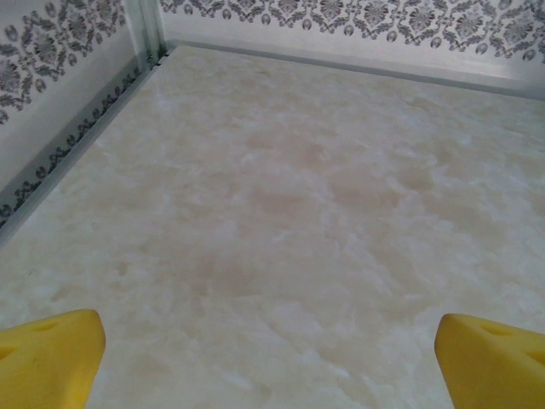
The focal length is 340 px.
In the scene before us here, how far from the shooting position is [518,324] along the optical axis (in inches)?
10.03

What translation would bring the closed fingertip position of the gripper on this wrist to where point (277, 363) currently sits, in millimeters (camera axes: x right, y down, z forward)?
(6, 75, 139)

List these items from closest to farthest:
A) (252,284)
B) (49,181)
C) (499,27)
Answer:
(252,284) → (49,181) → (499,27)

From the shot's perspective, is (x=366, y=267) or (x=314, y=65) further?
(x=314, y=65)

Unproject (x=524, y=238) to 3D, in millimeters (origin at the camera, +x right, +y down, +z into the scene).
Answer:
(238, 28, 305)

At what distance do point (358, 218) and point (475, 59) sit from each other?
0.326 metres

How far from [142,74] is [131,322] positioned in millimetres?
425

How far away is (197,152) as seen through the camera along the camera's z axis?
36.5 centimetres

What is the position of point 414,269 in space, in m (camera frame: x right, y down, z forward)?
(0.125, 0.053, 0.282)

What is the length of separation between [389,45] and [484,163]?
21.6 centimetres

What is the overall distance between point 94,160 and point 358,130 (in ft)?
0.973

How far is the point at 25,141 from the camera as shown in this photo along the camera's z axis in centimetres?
36.1

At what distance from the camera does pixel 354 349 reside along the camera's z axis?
240mm

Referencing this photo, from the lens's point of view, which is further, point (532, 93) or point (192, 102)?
point (532, 93)

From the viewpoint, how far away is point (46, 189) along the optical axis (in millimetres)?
332

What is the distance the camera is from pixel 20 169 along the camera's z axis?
362mm

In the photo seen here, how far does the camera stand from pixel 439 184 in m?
0.345

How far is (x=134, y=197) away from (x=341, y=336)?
225mm

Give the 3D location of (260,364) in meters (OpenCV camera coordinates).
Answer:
(-0.005, 0.109, 0.232)

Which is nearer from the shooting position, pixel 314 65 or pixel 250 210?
pixel 250 210

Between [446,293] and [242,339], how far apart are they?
0.168 metres

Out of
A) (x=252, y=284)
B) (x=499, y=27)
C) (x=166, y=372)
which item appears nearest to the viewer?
(x=166, y=372)

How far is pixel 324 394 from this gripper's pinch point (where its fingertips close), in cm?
16.1

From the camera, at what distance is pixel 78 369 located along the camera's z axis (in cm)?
8.3

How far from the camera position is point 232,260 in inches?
11.16

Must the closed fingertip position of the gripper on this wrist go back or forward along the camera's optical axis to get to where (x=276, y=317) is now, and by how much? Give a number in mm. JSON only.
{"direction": "forward", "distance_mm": 160}

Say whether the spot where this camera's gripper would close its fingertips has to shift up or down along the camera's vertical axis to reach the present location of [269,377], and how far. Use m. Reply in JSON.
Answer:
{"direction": "down", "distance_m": 0.082}
